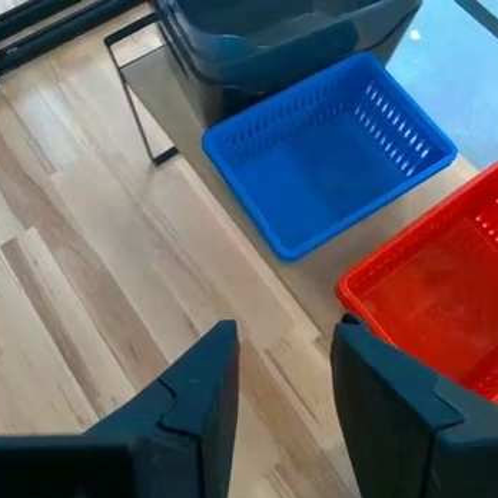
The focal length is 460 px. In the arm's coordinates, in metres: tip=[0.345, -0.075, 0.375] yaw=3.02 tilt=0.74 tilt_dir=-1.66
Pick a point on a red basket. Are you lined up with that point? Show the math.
Red basket: pixel (480, 286)
Where the gripper would land if lowered vertically: (264, 421)
Gap right in the picture ≈ 0.163 m
Gap up in the picture ≈ 0.090 m
Picture right, in the arm's axes = (cos(yaw), sin(yaw)) = (cos(3.02), sin(3.02)) = (-0.993, 0.121)
Picture up, in the arm's axes = (-sin(yaw), cos(yaw)) = (-0.121, -0.993)
Move = gap right · picture right + gap up · picture up = 0.163 · (-0.993, 0.121) + 0.090 · (-0.121, -0.993) = (-0.173, -0.070) m
New position = tip + move = (0.345, -0.075) + (-0.173, -0.070) = (0.172, -0.145) m
Distance to move = √((-0.173)² + (-0.070)²) = 0.187 m
Lined up (within 0.02 m)? 0.187 ≥ 0.02, so no
